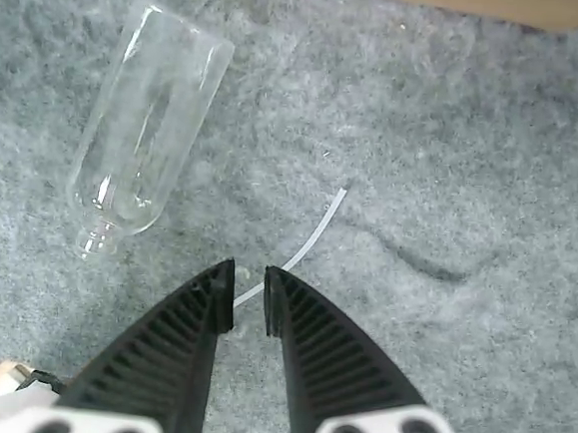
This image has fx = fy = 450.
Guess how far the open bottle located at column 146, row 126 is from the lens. 21.4 cm
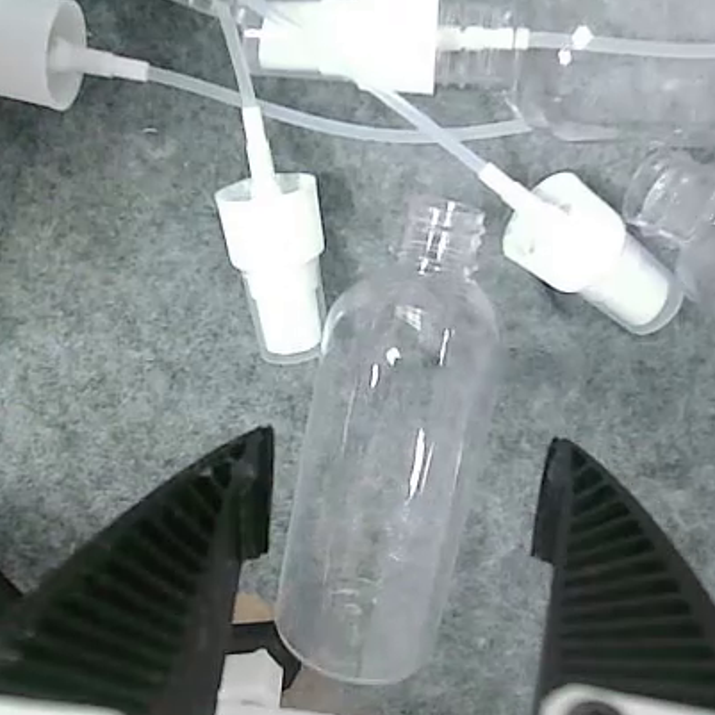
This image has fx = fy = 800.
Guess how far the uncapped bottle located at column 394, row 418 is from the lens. 20.9 cm
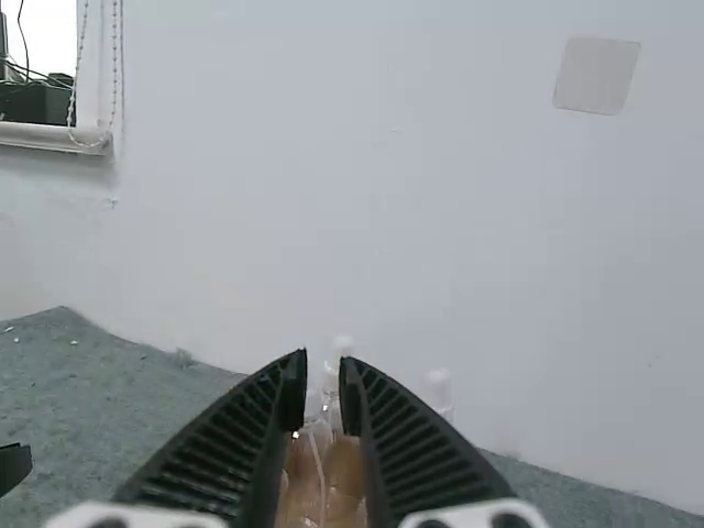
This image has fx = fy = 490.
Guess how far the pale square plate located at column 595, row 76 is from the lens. 50.7 cm
